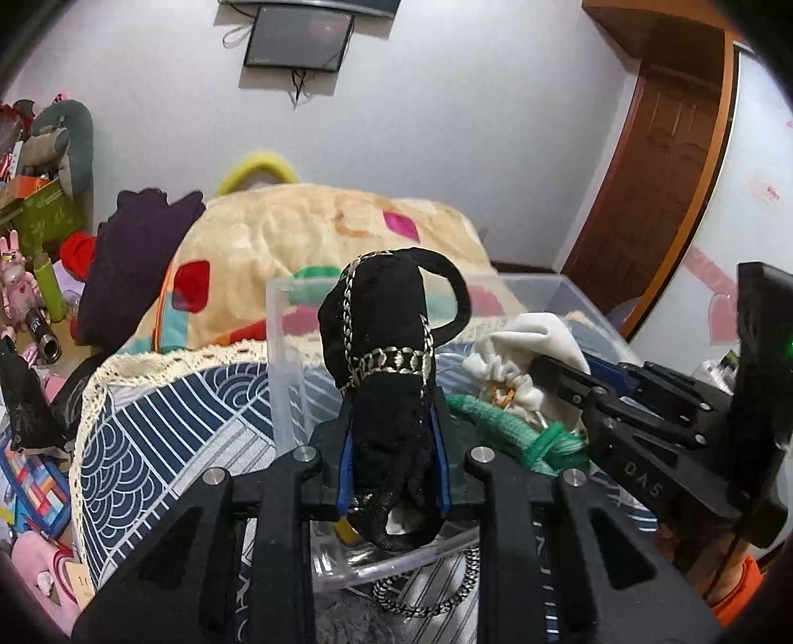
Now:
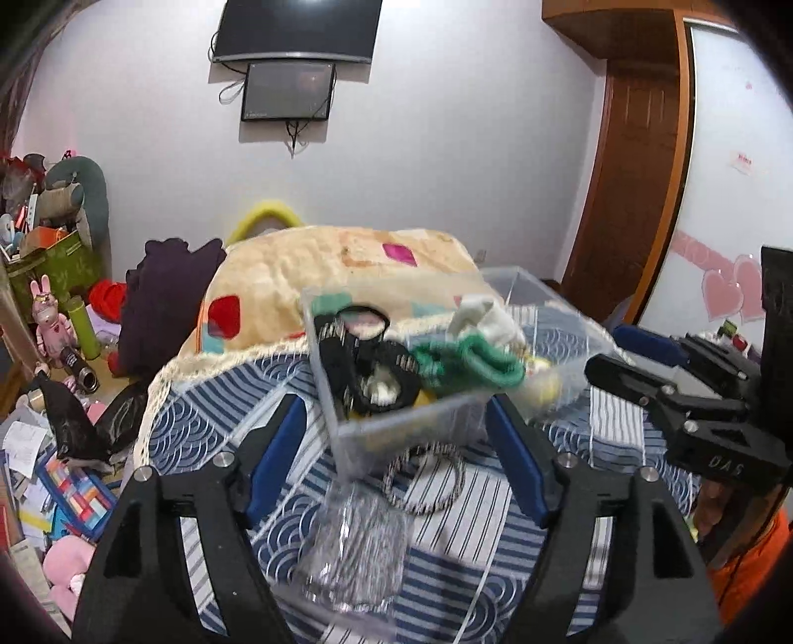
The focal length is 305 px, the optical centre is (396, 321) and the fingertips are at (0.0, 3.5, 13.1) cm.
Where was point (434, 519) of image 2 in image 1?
[435, 622]
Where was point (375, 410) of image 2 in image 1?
[374, 544]
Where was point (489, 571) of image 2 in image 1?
out of view
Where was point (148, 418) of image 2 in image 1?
[81, 437]
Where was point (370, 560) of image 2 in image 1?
out of view
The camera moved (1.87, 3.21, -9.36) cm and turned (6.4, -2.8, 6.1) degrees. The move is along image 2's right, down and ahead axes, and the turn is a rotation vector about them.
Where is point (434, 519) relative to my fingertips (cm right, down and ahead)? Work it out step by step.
In image 1: (435, 622)
Lens distortion: too large to triangulate
Depth by eye ~ 17.9 cm
Right of the camera ~ 2.7 cm
Down from the camera ~ 13.8 cm
From the fingertips = (right, down, depth) - fingertips = (2.7, 13.8, 17.9) - (0.0, 3.5, 13.1) = (2.7, 10.3, 4.8) cm
Would closing now pinch that exact spot? no
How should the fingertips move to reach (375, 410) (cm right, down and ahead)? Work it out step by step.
In image 1: (374, 544)
Lens distortion: too large to triangulate
Depth by eye ~ 16.8 cm
Right of the camera ~ -1.2 cm
Down from the camera ~ 5.1 cm
From the fingertips = (right, down, depth) - fingertips = (-1.2, 5.1, 16.8) - (0.0, 3.5, 13.1) = (-1.2, 1.6, 3.7) cm
Would closing now pinch that exact spot? no
